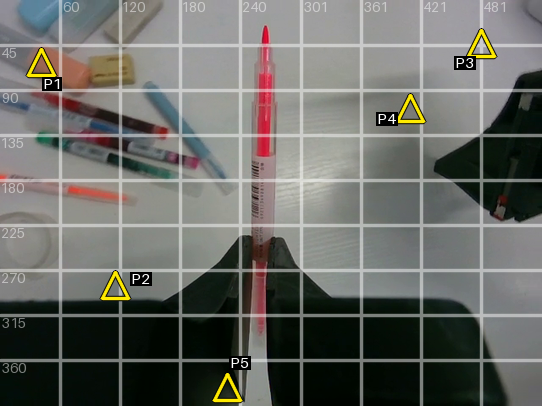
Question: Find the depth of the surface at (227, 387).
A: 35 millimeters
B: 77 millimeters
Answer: B

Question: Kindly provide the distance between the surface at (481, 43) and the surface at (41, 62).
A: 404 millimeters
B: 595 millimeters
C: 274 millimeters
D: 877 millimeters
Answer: A

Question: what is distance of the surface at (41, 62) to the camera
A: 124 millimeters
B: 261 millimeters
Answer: B

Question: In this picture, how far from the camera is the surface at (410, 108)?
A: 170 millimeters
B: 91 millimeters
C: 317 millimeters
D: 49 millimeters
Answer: C

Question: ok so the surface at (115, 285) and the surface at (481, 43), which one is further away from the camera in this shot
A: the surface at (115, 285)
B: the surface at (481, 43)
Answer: B

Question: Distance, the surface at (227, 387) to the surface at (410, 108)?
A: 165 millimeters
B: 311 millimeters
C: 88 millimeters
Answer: B

